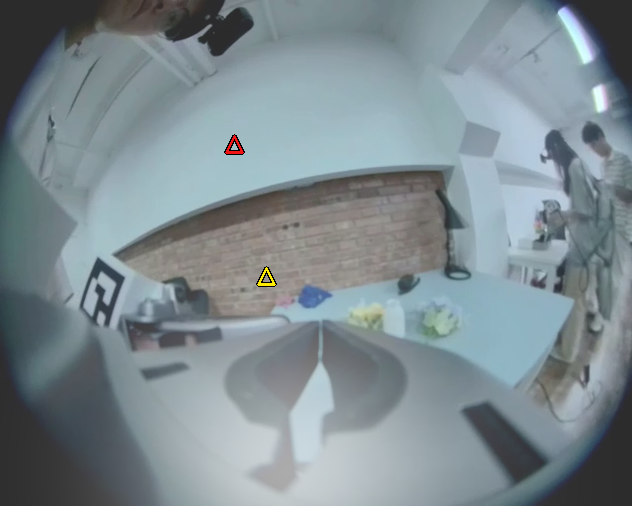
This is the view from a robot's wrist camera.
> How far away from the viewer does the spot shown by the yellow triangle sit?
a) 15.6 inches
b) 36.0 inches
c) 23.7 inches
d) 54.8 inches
b) 36.0 inches
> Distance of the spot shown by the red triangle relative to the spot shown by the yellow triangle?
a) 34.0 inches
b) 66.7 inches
a) 34.0 inches
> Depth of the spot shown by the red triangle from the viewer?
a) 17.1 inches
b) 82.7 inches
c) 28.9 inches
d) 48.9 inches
c) 28.9 inches
